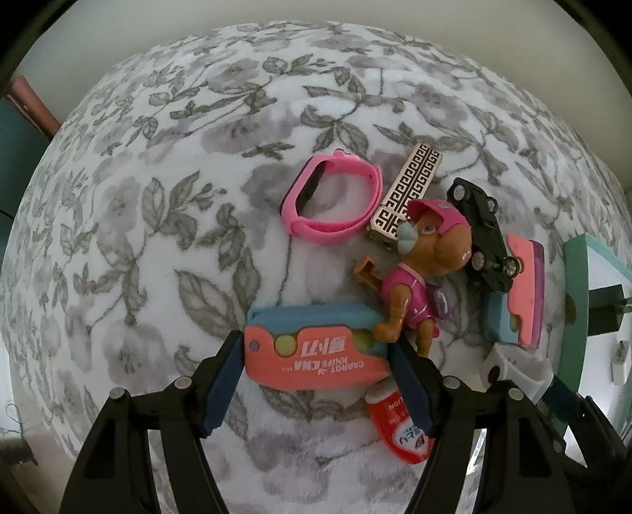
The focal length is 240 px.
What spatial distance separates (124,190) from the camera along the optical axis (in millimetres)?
158

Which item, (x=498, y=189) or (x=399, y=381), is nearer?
(x=399, y=381)

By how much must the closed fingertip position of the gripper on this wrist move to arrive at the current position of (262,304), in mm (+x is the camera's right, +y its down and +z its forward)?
(-29, -16, 4)

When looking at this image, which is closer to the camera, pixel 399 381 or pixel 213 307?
pixel 399 381

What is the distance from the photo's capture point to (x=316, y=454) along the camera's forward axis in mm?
114

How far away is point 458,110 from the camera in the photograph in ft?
0.537

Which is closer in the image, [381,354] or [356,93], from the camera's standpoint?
[381,354]

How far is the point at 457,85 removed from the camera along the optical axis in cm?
17.7

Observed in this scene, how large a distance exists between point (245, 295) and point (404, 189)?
0.370 feet

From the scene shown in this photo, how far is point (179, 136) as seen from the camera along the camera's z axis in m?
0.169

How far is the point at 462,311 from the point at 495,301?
0.023 m

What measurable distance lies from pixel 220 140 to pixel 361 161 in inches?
4.38

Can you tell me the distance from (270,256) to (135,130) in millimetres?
231

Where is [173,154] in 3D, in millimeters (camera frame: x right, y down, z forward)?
(-114, -94, 155)

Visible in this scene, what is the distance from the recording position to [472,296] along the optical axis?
13.1 cm

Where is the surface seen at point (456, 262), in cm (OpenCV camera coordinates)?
(6.3, -0.4, 9.5)

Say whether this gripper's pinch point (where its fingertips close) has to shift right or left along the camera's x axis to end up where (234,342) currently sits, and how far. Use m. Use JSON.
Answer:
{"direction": "left", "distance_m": 0.036}

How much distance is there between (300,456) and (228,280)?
0.115 m

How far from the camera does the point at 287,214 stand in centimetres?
13.0

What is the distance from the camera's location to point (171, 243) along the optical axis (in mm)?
145

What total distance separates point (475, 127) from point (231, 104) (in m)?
0.228

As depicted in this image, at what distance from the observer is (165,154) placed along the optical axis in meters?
0.155

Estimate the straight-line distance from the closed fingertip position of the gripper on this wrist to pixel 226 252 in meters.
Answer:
0.072

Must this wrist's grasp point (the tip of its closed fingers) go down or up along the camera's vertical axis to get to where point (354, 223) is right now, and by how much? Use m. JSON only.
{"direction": "up", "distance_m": 0.061}

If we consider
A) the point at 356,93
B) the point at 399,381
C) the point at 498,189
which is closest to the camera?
the point at 399,381

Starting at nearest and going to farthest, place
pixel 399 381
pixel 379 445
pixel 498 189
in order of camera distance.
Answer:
pixel 399 381, pixel 379 445, pixel 498 189

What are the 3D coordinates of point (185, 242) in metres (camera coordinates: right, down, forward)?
(-0.086, -0.020, 0.145)
